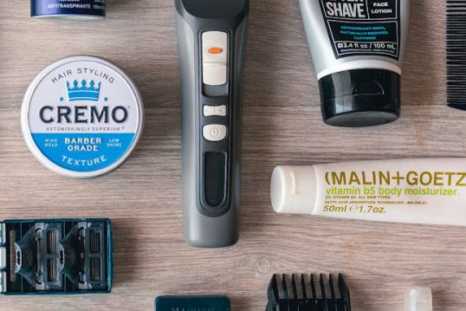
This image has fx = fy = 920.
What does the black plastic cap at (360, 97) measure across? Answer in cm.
4.6

